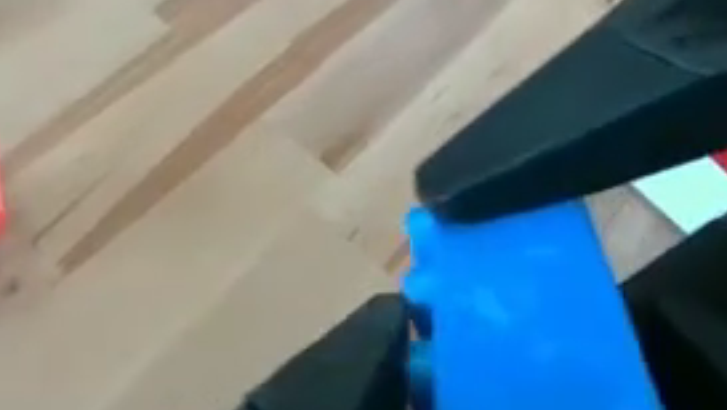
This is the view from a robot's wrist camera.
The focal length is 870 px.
Depth comparison of the blue block at pixel (520, 392) and point (318, 123): the farther is point (318, 123).
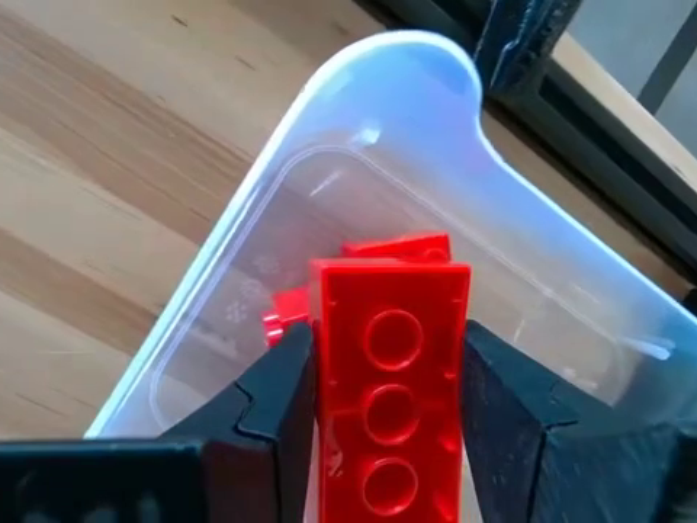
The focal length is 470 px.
Depth comparison of point (279, 423) and the long red block at pixel (388, 371): the farther is the long red block at pixel (388, 371).
